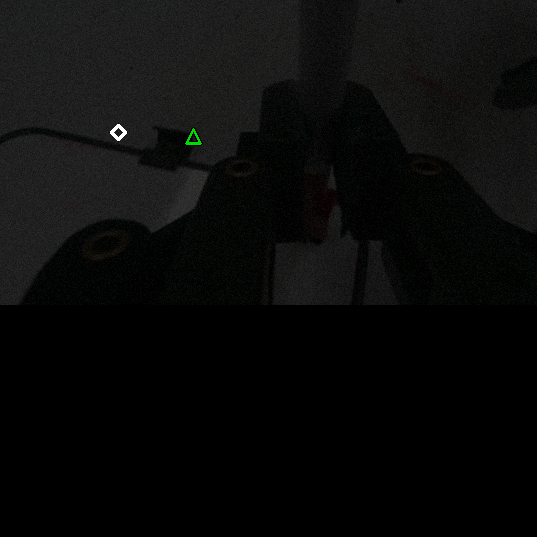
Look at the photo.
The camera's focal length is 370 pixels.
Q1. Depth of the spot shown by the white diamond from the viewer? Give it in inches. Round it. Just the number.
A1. 7

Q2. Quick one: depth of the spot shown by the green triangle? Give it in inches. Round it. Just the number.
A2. 7

